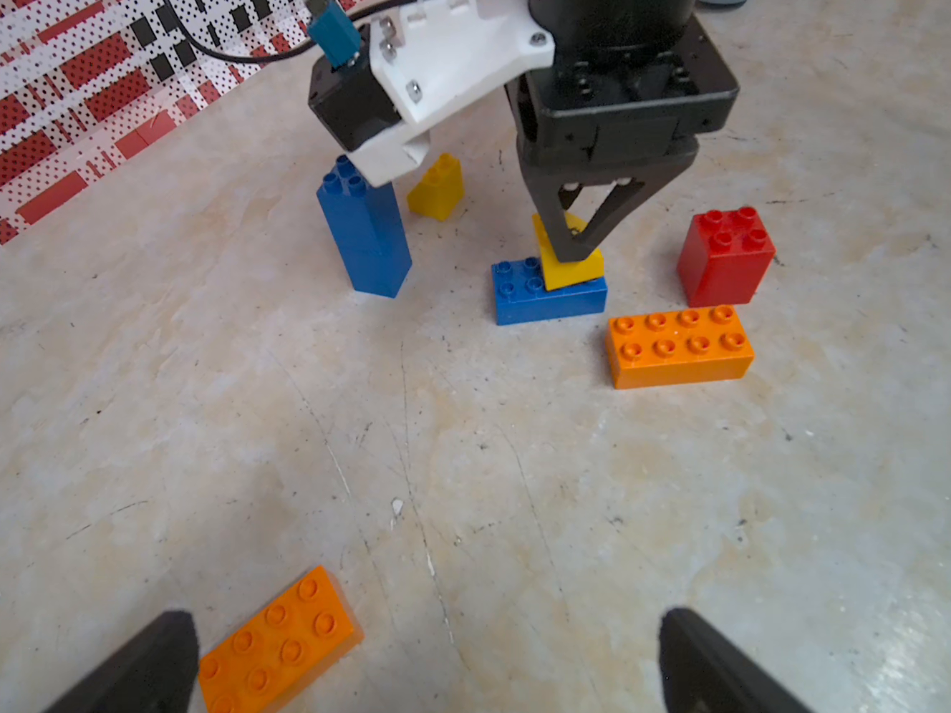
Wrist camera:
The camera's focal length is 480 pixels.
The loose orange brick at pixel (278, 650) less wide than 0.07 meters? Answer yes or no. yes
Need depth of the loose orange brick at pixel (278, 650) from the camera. 0.201 meters
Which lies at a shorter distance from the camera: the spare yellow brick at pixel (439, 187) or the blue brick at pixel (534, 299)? the blue brick
